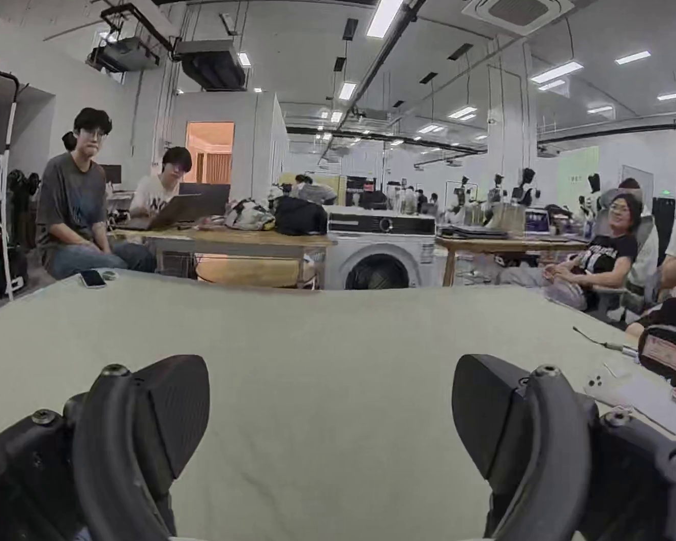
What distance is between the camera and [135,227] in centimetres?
107.4

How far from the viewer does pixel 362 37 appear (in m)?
5.653

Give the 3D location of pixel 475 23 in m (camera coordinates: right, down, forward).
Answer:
(3.230, -5.346, 4.366)

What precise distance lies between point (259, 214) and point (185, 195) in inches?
14.16

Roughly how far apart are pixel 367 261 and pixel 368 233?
0.157 meters

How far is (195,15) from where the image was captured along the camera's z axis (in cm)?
394.7

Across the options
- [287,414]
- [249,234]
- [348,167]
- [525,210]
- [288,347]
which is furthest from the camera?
[348,167]

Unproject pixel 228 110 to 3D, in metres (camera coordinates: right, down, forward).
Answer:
(-2.358, -3.375, 5.245)

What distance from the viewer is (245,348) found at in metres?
0.653

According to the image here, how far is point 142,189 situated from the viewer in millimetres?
1616

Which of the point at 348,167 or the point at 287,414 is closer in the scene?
the point at 287,414

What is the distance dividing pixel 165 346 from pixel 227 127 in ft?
19.957

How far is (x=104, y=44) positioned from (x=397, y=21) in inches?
203.65

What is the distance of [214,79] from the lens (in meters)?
4.490

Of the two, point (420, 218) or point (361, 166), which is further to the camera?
point (361, 166)

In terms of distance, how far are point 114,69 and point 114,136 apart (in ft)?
4.871

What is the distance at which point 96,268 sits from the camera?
3.116 ft

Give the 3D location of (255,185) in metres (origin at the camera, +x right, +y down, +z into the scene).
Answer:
(-1.780, -1.801, 5.869)

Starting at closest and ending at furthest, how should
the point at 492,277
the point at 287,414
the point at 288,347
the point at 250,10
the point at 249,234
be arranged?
the point at 287,414, the point at 288,347, the point at 249,234, the point at 492,277, the point at 250,10

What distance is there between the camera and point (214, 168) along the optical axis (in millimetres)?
5619

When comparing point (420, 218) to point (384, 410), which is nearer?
point (384, 410)

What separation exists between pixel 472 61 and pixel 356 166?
4555 millimetres

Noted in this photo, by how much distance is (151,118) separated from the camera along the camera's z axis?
447.4cm
